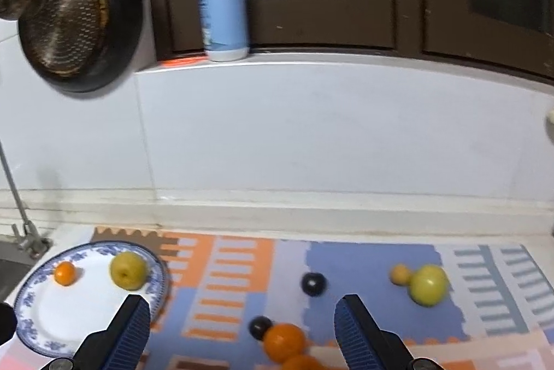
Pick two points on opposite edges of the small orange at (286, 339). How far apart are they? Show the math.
Physical span ≈ 4.1 cm
Edge pixels: (264, 351), (303, 331)
Span in the image = √((303 − 264)² + (351 − 331)²) = 44 px
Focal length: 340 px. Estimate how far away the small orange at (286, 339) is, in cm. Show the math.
Distance = focal length × physical span / span in the image = 340 × 4.1 / 44 = 31.7 cm
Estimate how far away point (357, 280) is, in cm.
40.4
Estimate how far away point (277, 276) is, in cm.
42.4
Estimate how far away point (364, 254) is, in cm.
44.5
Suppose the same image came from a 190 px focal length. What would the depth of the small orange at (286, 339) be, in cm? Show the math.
Distance = focal length × physical span / span in the image = 190 × 4.1 / 44 = 17.7 cm
